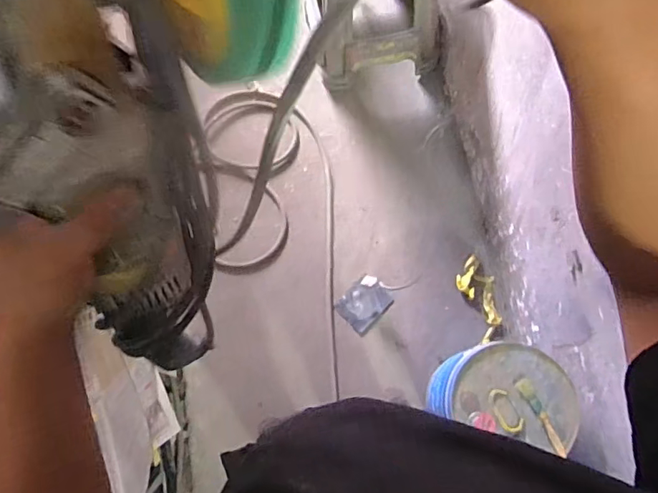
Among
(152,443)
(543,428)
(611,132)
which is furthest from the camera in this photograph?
(152,443)

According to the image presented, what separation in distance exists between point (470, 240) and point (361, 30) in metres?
0.82

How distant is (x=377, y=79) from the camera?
1.62 m

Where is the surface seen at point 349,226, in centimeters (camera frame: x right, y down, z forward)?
(6.2, -6.2, 154.9)

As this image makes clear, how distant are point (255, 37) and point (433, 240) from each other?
129.8 cm

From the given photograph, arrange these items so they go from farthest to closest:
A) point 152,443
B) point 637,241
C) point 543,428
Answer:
1. point 152,443
2. point 543,428
3. point 637,241

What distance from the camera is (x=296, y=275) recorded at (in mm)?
1516

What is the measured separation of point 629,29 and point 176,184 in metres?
0.25

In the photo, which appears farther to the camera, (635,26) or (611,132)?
(611,132)

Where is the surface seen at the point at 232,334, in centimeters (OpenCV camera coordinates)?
(-27.5, 25.1, 144.3)

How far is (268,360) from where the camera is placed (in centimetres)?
144.7

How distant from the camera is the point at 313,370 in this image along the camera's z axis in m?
1.45

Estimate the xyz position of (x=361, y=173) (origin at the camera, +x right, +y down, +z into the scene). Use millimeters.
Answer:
(105, -232, 1599)

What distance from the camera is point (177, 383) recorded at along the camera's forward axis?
1.44m

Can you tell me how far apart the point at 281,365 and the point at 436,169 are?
0.74 metres

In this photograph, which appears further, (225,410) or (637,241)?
(225,410)

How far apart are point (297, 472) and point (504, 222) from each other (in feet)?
3.89

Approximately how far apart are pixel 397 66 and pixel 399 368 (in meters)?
0.97

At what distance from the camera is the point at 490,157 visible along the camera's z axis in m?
1.43

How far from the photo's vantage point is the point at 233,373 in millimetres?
1415

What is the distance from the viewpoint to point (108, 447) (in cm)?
92.1

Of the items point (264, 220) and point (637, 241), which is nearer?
point (637, 241)

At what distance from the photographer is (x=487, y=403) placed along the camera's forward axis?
107.3cm
